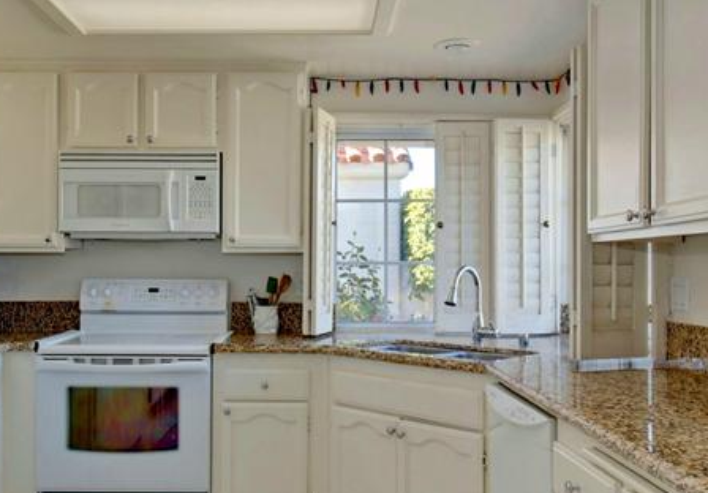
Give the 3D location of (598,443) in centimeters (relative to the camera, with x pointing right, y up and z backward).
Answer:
(52, -42, -158)

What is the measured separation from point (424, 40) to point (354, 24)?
329 mm

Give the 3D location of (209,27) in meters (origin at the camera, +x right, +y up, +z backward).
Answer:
(-0.60, 0.90, -2.87)

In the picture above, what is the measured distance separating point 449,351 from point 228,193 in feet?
4.03

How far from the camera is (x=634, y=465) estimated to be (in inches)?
54.8

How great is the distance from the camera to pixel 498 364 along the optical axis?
96.8 inches

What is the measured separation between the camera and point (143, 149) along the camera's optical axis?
324 centimetres

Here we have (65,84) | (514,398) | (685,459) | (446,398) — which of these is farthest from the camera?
(65,84)

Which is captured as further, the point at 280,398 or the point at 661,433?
the point at 280,398

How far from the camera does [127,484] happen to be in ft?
9.28

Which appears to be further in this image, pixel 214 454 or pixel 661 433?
pixel 214 454

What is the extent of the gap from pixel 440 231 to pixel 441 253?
0.11 m

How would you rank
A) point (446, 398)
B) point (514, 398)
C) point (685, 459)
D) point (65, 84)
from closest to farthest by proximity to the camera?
1. point (685, 459)
2. point (514, 398)
3. point (446, 398)
4. point (65, 84)

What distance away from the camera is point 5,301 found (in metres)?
3.44

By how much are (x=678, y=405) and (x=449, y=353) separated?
4.18 feet

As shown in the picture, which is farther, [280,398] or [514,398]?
[280,398]

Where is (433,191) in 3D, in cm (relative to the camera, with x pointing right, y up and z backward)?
(40, 28, -368)

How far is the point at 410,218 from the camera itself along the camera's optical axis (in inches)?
146

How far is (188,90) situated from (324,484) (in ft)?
6.14

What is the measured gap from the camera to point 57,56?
318 cm

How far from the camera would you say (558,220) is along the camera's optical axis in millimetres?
3605

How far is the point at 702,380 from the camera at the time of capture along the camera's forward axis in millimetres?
2175

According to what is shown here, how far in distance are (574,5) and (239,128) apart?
1.50 metres
